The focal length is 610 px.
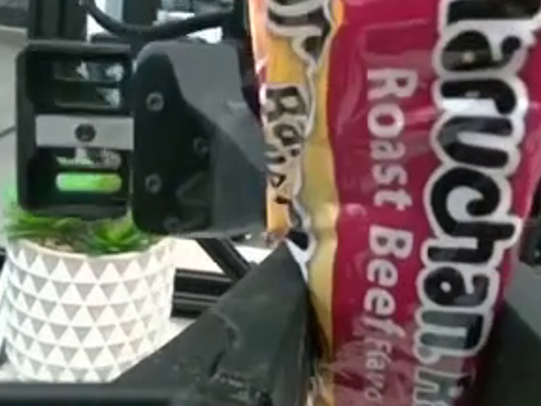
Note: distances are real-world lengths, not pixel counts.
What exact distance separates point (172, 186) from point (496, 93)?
0.138 meters

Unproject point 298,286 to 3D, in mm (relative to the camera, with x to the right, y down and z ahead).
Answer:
(4, 11, 83)

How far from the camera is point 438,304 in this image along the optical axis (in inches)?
2.94

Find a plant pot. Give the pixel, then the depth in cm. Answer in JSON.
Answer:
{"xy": [81, 310], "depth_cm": 46.0}

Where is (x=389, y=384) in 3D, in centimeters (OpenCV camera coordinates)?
(1.6, 2.4, 8.4)

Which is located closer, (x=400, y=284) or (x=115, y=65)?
(x=400, y=284)

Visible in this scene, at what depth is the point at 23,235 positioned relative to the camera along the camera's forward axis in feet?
1.528

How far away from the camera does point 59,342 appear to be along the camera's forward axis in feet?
1.541

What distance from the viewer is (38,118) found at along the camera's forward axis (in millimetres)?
194

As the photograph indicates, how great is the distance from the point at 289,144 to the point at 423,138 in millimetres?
17

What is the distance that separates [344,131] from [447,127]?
0.011 metres

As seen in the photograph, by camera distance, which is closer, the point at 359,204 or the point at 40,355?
the point at 359,204

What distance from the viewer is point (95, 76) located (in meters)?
0.199

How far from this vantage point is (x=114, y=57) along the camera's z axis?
19.3cm

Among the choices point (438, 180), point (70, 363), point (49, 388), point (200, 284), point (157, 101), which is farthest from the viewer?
point (200, 284)

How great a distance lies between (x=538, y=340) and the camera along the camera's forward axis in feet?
0.217

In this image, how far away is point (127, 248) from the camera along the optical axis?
18.63 inches
